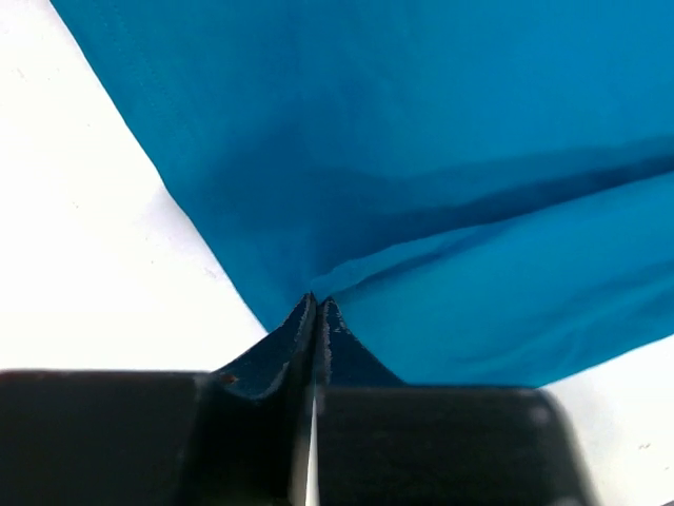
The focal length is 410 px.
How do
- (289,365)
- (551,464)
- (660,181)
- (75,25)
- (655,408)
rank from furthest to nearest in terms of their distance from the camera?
(655,408) → (660,181) → (75,25) → (289,365) → (551,464)

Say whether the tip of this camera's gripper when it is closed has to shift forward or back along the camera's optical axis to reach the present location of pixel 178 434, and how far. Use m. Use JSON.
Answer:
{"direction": "back", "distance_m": 0.118}

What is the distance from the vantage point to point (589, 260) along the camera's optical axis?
0.225 metres

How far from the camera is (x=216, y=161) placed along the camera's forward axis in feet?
0.598

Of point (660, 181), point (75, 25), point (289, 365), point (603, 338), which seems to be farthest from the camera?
point (603, 338)

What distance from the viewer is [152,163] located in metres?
0.179

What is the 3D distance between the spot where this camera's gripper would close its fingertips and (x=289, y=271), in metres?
0.062

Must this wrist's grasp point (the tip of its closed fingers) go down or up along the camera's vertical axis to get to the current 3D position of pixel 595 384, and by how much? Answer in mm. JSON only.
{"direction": "down", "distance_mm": 69}

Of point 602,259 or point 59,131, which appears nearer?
point 59,131

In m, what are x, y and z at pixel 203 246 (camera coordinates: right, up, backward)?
(-0.063, 0.005, -0.197)

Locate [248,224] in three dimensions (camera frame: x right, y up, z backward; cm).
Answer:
(-4.1, 1.5, -19.6)

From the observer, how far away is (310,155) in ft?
0.612

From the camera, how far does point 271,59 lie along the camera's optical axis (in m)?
0.169

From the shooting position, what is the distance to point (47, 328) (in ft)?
0.661

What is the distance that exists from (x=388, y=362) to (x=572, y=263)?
0.378 ft

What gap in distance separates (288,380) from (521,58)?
0.180m

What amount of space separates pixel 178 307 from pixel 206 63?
0.115 meters

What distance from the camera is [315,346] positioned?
0.105 metres

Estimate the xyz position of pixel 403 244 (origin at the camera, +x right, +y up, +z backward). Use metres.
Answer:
(0.034, 0.006, -0.208)

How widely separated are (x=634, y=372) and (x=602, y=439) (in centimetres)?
6.0

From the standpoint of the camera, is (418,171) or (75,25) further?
(418,171)

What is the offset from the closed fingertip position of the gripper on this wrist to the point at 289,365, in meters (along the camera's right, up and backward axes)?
(-0.004, -0.005, 0.065)

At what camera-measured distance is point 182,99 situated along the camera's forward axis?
17.1 cm

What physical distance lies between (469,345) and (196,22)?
210mm

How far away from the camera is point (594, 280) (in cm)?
23.1

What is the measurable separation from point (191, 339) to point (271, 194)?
0.293 feet

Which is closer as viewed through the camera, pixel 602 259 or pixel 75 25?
pixel 75 25
